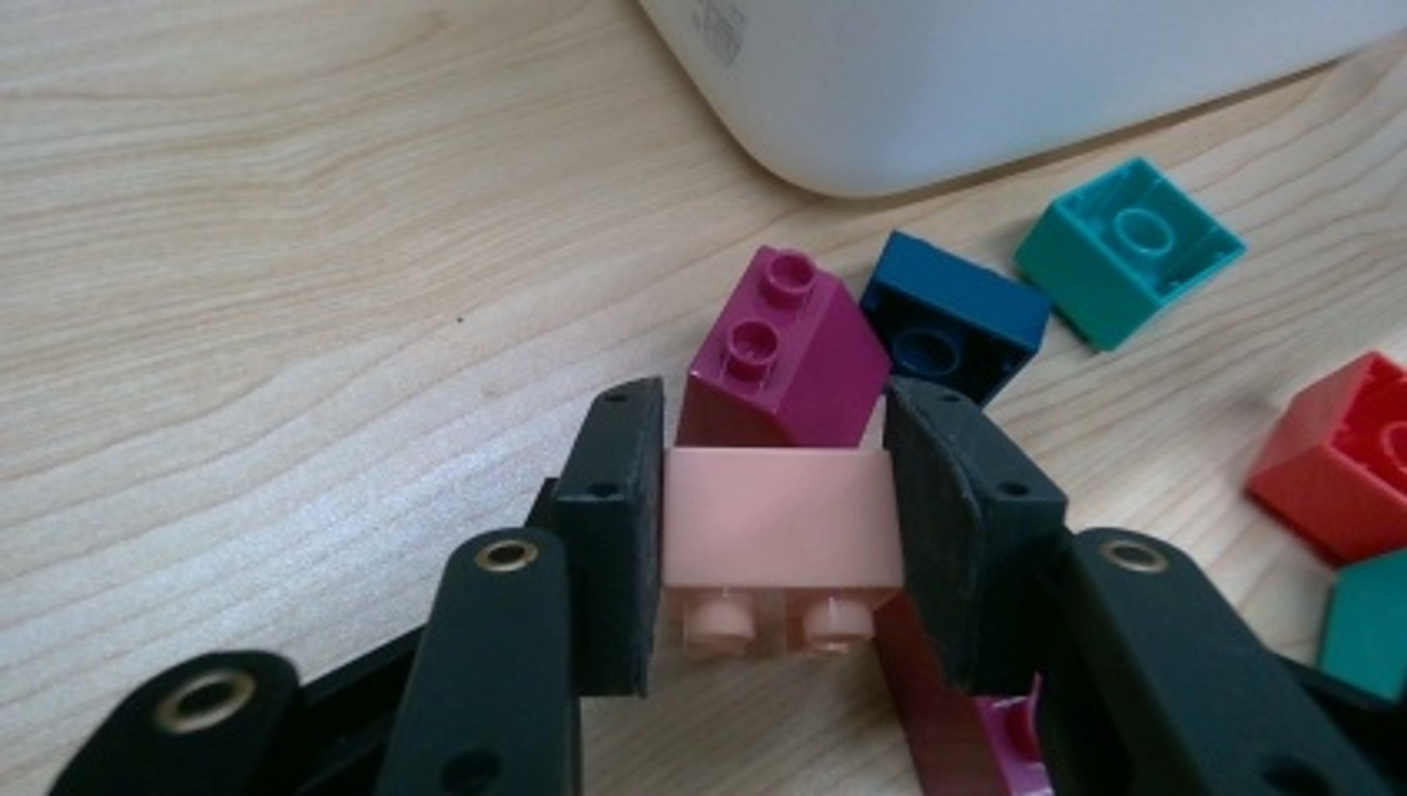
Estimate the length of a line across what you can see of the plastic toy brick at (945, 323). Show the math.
Actual size ~ 3.1 cm
Edge pixels: (866, 288), (1027, 359)
Size in pixels = sqrt((1027 - 866)**2 + (359 - 288)**2) = 176 px
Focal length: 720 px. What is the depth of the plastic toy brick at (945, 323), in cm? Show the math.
Depth = focal length * actual size / size in pixels = 720 * 3.1 / 176 = 12.7 cm
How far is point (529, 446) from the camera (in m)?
0.14
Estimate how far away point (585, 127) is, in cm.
17.9
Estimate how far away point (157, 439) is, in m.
0.13
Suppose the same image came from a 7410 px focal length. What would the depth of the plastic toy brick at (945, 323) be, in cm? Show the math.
Depth = focal length * actual size / size in pixels = 7410 * 3.1 / 176 = 130.5 cm
